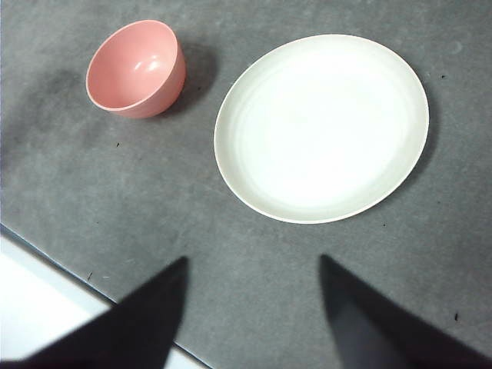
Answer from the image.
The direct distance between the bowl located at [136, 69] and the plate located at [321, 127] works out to 10.1 inches.
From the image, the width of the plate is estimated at 8.0 inches.
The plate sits 13.7 inches from the camera.
